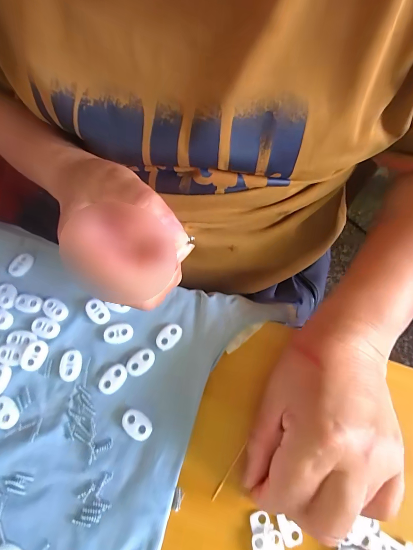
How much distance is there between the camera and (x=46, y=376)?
0.214 metres

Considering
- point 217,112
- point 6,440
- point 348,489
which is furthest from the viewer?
point 6,440

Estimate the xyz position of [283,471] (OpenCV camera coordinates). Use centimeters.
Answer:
(4.0, 10.2, 14.9)

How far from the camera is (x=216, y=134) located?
0.603 feet

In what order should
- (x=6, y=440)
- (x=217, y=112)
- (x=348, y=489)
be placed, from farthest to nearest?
(x=6, y=440) > (x=217, y=112) > (x=348, y=489)

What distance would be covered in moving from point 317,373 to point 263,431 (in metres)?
0.051

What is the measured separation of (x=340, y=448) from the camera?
0.464 ft

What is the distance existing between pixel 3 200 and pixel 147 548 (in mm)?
528

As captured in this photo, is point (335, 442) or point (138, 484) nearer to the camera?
point (335, 442)

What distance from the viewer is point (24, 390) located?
0.688ft

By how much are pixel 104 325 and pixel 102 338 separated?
0.010m

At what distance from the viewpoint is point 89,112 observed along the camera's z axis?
19.8 centimetres

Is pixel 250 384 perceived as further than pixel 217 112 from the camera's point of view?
Yes

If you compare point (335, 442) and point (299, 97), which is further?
point (299, 97)

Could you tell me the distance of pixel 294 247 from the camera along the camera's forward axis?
298 mm

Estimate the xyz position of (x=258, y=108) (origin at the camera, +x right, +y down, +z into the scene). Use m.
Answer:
(0.032, -0.105, 0.180)

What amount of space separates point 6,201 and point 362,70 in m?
0.539

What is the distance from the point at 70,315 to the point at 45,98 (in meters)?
0.160

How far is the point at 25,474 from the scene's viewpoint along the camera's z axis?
188 mm

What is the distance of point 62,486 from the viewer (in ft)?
0.616

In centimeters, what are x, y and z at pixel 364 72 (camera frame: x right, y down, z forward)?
(9.1, -11.6, 16.5)

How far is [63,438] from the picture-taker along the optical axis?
0.647 ft

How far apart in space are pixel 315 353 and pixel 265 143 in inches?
5.50
